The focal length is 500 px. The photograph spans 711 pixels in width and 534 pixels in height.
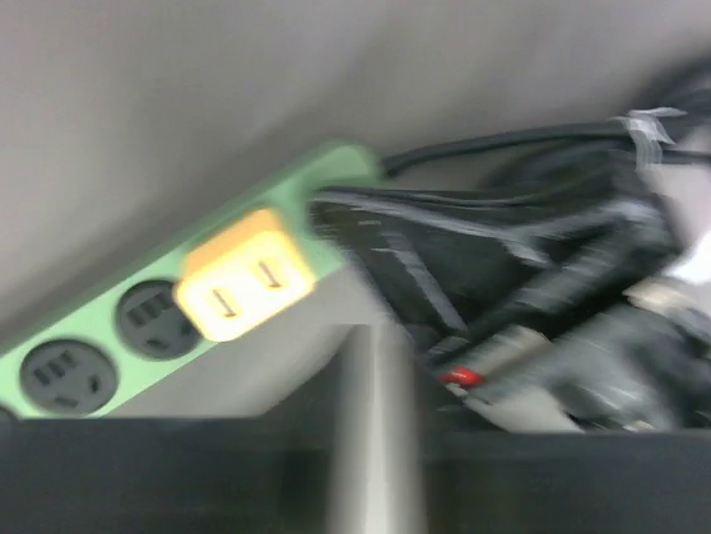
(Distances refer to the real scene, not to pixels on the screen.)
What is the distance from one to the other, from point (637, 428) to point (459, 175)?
14.5 cm

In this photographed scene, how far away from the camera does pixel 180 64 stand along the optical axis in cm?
21.2

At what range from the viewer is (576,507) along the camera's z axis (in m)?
0.03

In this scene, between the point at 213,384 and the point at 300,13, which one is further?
the point at 213,384

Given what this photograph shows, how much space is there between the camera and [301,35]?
0.22m

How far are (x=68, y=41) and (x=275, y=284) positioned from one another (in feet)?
0.43

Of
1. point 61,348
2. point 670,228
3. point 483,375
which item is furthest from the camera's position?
point 61,348

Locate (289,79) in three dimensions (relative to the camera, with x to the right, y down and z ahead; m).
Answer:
(-0.029, -0.084, 0.225)

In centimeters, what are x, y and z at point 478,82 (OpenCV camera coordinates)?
(6.1, -9.2, 24.7)

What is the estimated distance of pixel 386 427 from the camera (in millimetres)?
78

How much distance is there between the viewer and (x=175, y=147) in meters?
0.22

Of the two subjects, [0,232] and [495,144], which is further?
[495,144]

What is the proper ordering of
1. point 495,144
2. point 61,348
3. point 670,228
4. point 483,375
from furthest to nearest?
point 495,144, point 61,348, point 483,375, point 670,228

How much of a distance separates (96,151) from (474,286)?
0.17 m

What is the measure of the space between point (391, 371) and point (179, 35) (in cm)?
17.7

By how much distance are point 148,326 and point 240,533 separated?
198mm

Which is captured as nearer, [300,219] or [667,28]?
[300,219]

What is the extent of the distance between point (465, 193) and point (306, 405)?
0.14m

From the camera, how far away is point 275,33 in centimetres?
21.7

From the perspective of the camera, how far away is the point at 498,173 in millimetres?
256

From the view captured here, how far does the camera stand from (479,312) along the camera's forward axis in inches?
7.19

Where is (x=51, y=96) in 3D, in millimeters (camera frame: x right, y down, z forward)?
(-123, -69, 204)

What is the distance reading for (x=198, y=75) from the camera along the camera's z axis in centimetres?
21.5
